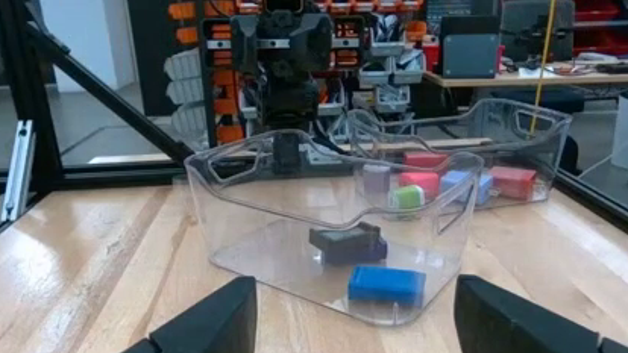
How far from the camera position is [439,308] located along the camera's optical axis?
0.404m

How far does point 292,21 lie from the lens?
1.833ft

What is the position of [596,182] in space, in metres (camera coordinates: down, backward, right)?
(0.041, -3.124, 1.800)

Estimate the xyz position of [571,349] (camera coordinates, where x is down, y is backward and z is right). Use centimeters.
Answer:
(2.4, -6.8, 3.6)

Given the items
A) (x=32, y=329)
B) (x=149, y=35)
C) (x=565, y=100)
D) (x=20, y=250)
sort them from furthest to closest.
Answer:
1. (x=149, y=35)
2. (x=565, y=100)
3. (x=20, y=250)
4. (x=32, y=329)

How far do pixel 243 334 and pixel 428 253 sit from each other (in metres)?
0.328

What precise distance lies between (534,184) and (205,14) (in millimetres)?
2268

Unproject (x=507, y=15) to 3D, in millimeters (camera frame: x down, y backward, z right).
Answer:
(-940, -2948, 1135)

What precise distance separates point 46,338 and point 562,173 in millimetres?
642

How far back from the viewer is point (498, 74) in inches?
92.10

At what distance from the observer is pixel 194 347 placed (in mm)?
68

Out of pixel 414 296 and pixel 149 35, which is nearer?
pixel 414 296

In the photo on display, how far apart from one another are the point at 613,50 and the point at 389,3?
3.188 metres

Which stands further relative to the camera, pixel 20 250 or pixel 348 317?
pixel 20 250

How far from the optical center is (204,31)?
2.517 metres

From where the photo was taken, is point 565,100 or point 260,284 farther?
point 565,100

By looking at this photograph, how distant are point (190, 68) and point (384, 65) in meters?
1.073

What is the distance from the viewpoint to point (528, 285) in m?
0.434

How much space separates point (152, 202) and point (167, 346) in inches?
24.62

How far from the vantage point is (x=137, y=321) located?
1.296ft

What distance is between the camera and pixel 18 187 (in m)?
0.641

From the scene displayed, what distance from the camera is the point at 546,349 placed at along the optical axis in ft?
0.227

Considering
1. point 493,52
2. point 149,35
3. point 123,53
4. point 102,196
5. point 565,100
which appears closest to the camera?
point 102,196
